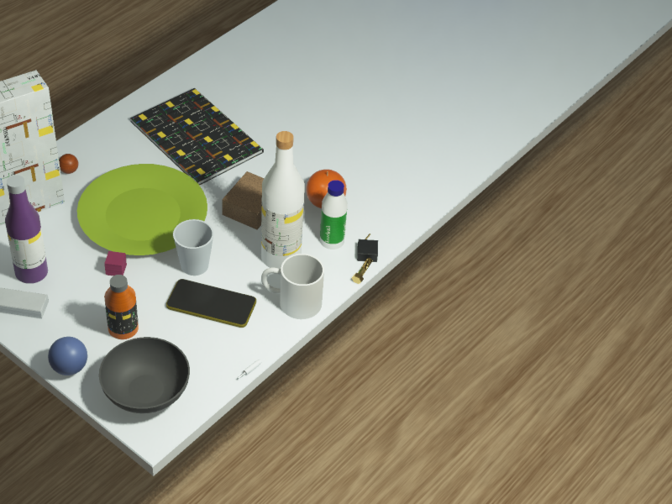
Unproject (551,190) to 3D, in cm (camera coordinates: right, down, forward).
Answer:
(58.0, -16.6, 347.4)

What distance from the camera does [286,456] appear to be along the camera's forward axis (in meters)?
2.847

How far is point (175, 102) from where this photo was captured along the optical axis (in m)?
2.706

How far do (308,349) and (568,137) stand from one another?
1.068 meters

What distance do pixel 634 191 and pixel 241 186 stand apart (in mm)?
1399

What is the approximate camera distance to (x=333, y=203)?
2375mm

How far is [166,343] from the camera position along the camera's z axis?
2.219m

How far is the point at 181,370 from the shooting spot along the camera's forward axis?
221.0 centimetres

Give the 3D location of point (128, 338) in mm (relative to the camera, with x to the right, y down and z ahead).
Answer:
(-368, 154, 2283)

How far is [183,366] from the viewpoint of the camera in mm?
2205

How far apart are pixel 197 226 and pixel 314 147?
1.254ft

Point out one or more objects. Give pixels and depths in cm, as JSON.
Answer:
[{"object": "bolt", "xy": [361, 271], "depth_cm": 240.1}, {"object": "plate", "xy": [139, 207], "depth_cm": 250.0}]

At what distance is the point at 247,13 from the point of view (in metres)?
3.936

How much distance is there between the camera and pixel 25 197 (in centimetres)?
223.2

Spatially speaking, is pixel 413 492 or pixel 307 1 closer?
pixel 413 492

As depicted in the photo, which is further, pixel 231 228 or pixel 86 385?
pixel 231 228

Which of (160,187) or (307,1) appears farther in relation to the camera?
(307,1)

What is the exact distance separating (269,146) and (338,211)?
32.9 cm
